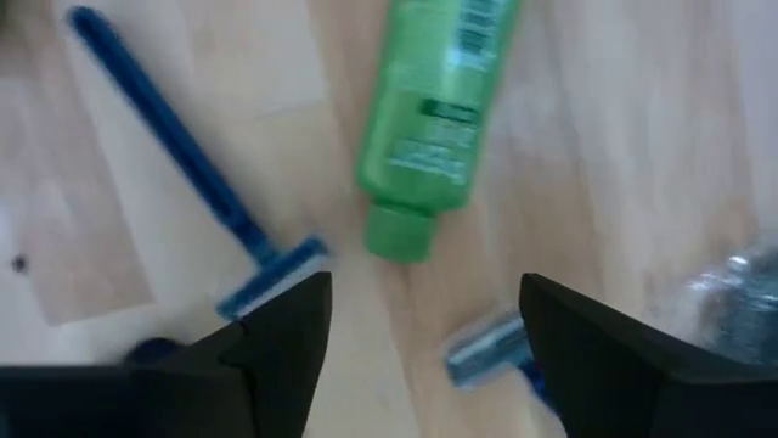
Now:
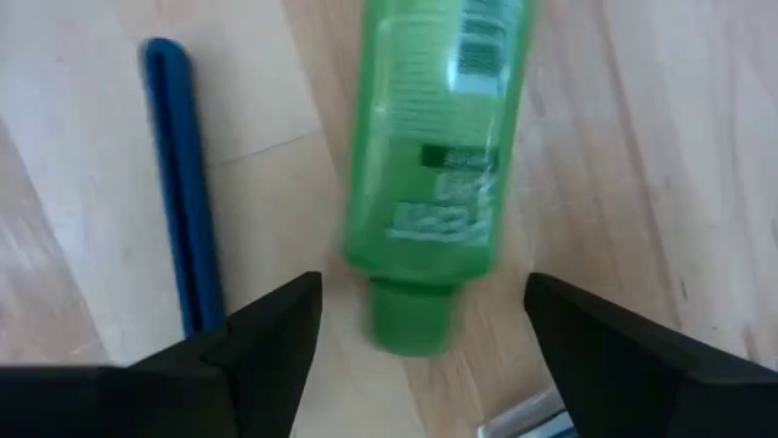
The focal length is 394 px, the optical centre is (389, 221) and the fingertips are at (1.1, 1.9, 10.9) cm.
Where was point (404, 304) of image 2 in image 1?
[395, 219]
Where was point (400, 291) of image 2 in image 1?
[391, 208]
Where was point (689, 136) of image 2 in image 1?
[611, 124]
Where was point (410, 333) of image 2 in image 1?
[400, 243]
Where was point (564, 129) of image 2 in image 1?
[518, 110]
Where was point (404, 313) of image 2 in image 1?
[395, 226]
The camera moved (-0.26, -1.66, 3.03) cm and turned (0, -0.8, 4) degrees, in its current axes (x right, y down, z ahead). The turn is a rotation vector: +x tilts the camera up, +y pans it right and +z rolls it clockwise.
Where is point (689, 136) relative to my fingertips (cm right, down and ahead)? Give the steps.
Same point in image 1: (611, 124)
Lens distortion: small
Corrected for the turn = (611, 124) rotated by (0, 0.8, -4) degrees = (611, 108)
Parallax in x = 611 - 689 = -78 px
Pixels from centre = 611 - 389 = 222 px
Depth = (focal length × move right - pixels from centre × move ahead) / parallax = (394 × (-0.26) - 222 × 3.03) / (-78) = (-102.44 - 672.66) / (-78) = -775.1 / (-78) = 9.9 cm
Right of the camera = (x - centre x) × depth / focal length = (689 - 389) × 9.9 / 394 = 7.5 cm
Down from the camera = (y - centre y) × depth / focal length = (136 - 221) × 9.9 / 394 = -2.1 cm
Offset = (right, down, depth) - fingertips = (7.5, -2.1, 9.9) - (1.1, 1.9, 10.9) = (6.4, -4.0, -1.0) cm
Would closing now pinch that exact spot? no
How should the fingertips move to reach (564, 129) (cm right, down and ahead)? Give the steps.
Same point in image 1: (518, 110)
Lens distortion: small
Corrected for the turn = (518, 110) rotated by (0, 0.8, -4) degrees = (516, 101)
Parallax in x = 516 - 564 = -48 px
Pixels from centre = 516 - 389 = 127 px
Depth = (focal length × move right - pixels from centre × move ahead) / parallax = (394 × (-0.26) - 127 × 3.03) / (-48) = (-102.44 - 384.81) / (-48) = -487.25 / (-48) = 10.2 cm
Right of the camera = (x - centre x) × depth / focal length = (564 - 389) × 10.2 / 394 = 4.5 cm
Down from the camera = (y - centre y) × depth / focal length = (129 - 221) × 10.2 / 394 = -2.4 cm
Offset = (right, down, depth) - fingertips = (4.5, -2.4, 10.2) - (1.1, 1.9, 10.9) = (3.4, -4.3, -0.7) cm
Would closing now pinch that exact spot? no
